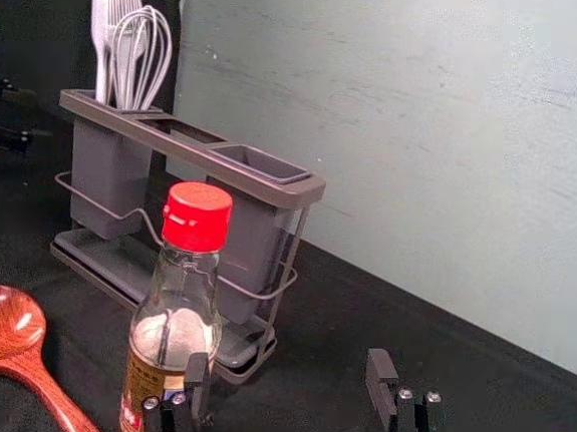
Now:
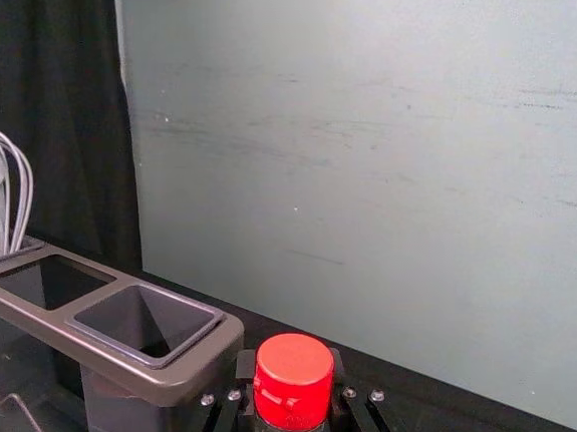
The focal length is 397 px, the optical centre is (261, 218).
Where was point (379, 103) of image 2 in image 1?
[416, 77]
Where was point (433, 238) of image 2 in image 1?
[435, 205]
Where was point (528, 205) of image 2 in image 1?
[523, 190]
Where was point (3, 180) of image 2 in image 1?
[142, 55]
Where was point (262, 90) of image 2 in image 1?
[312, 45]
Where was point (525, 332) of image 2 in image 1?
[494, 298]
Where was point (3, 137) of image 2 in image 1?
[161, 17]
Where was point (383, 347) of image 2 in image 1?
hidden
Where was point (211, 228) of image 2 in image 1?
hidden
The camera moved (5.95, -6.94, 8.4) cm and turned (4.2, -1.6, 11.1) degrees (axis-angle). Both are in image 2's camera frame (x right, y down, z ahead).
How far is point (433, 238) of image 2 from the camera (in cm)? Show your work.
Match in image 1: (435, 205)
Lens distortion: small
Without the rotation = (435, 205) rotated by (-4.2, 1.6, -11.1) degrees = (445, 199)
Shift in y = 199 − 238 = -39 px
Pixels from centre = 199 − 218 = -19 px
Depth = (focal length × move down − pixels from centre × move ahead) / shift = (397 × (-6.94) − (-19) × 8.4) / (-39) = (-2755.18 − (-159.6)) / (-39) = -2595.58 / (-39) = 66.6 cm
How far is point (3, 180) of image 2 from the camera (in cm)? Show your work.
Match in image 1: (142, 55)
Lens distortion: small
Without the rotation = (142, 55) rotated by (-4.2, 1.6, -11.1) degrees = (131, 113)
Shift in x = 131 − 3 = 128 px
Pixels from centre = 131 − 261 = -130 px
Depth = (focal length × move right − pixels from centre × move ahead) / shift = (397 × 5.95 − (-130) × 8.4) / 128 = (2362.15 − (-1092)) / 128 = 3454.15 / 128 = 27.0 cm
